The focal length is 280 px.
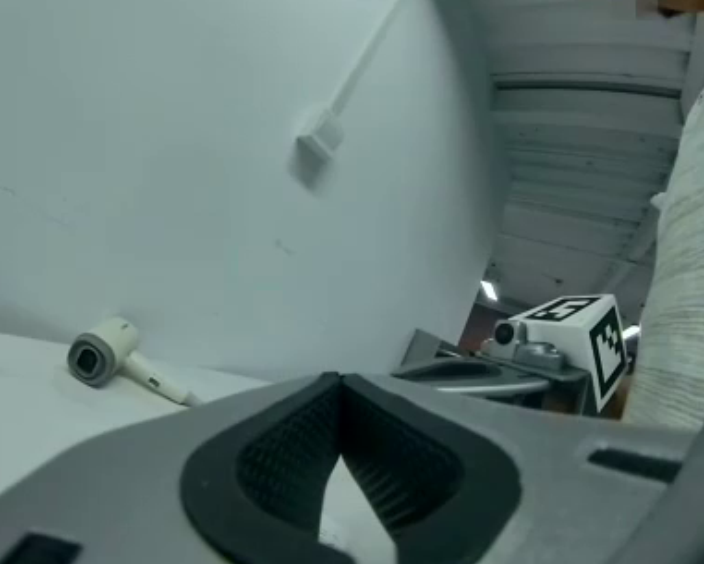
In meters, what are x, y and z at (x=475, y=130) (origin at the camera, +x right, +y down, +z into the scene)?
(0.706, -0.831, 1.352)

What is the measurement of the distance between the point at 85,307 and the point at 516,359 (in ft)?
1.866

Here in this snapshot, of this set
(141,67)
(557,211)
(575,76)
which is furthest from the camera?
(557,211)

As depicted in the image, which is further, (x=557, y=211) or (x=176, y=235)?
(x=557, y=211)

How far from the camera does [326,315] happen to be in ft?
2.687

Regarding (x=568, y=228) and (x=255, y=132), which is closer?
(x=255, y=132)

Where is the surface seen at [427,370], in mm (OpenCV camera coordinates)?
(55, 66, 200)

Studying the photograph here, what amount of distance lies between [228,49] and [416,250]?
3.171 feet

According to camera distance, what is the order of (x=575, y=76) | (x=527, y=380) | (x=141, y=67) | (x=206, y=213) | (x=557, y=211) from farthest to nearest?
(x=557, y=211) > (x=575, y=76) > (x=206, y=213) > (x=141, y=67) > (x=527, y=380)

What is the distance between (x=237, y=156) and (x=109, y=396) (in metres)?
0.454

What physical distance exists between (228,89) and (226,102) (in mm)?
25

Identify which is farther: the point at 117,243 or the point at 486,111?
the point at 486,111

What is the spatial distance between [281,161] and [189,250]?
264mm

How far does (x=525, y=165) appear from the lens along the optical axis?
2.079m

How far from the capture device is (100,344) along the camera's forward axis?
0.979ft

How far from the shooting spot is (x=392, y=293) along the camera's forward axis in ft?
3.587

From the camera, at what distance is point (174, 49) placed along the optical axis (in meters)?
0.312

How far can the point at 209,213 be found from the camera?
1.538ft

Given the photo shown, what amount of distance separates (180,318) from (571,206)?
10.232ft

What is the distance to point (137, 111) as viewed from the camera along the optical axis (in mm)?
316

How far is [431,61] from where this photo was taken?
0.849 m

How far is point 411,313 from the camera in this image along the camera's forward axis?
1.296 m

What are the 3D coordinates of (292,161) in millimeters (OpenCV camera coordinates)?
(-130, -263, 567)
